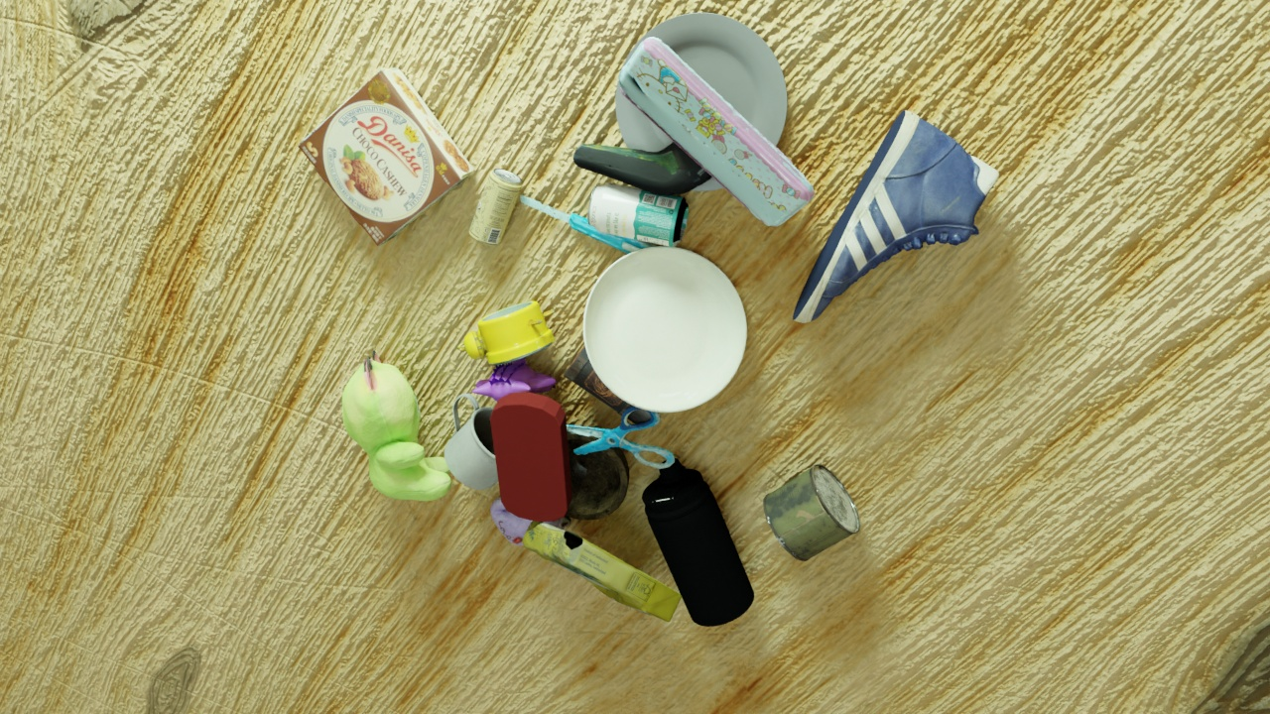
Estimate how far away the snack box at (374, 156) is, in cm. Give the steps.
Opposite edges: (343, 102), (427, 208)
Real size parallel to the image plane ≈ 15.3 cm
Size in pixels = √((427 − 343)² + (208 − 102)²) = 135 px
Focal length ≈ 910 px
Depth = focal length × real size ÷ size in pixels = 910 × 15.3 ÷ 135 = 103.1 cm
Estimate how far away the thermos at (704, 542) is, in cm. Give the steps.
Opposite edges: (664, 468), (732, 621)
Real size parallel to the image plane ≈ 20.4 cm
Size in pixels = √((732 − 664)² + (621 − 468)²) = 167 px
Depth = focal length × real size ÷ size in pixels = 910 × 20.4 ÷ 167 = 111.2 cm
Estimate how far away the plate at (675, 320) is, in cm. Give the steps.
Opposite edges: (665, 246), (665, 413)
Real size parallel to the image plane ≈ 18.4 cm
Size in pixels = 413 − 246 = 167 px
Depth = focal length × real size ÷ size in pixels = 910 × 18.4 ÷ 167 = 100.3 cm
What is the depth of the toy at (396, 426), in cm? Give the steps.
Opposite edges: (366, 357), (430, 501)
Real size parallel to the image plane ≈ 19.4 cm
Size in pixels = √((430 − 366)² + (501 − 357)²) = 158 px
Depth = focal length × real size ÷ size in pixels = 910 × 19.4 ÷ 158 = 111.7 cm
